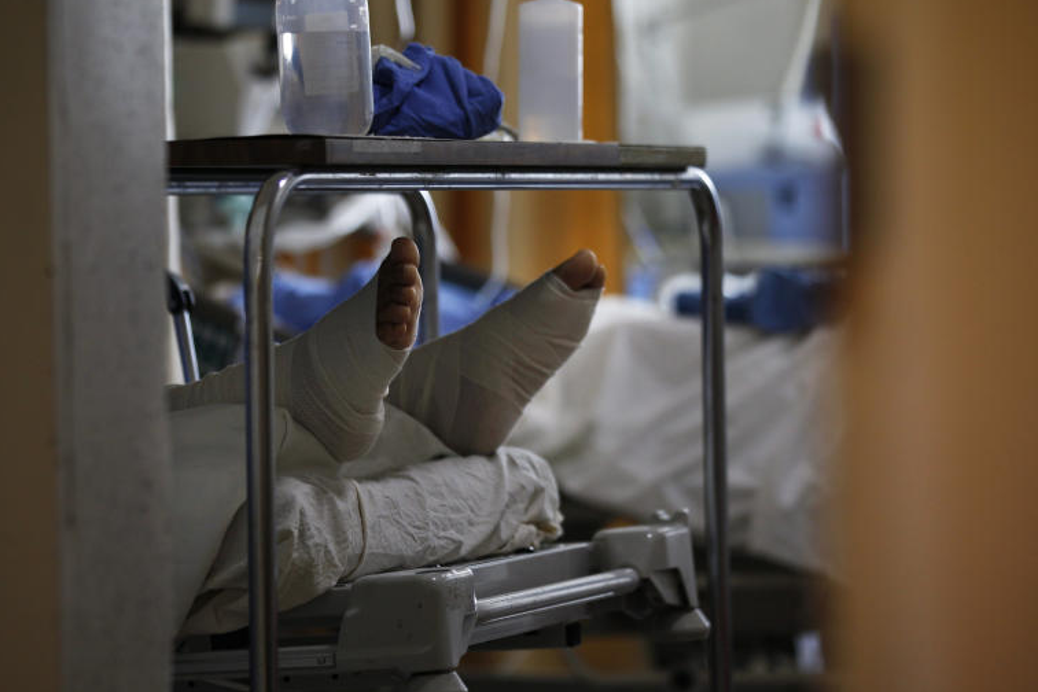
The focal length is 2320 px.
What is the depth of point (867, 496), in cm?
161.8
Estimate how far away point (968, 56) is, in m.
1.54
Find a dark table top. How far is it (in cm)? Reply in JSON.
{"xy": [415, 153], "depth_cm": 212.6}
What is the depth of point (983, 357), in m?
1.56
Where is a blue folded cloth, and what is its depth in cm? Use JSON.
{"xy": [433, 98], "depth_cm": 226.6}
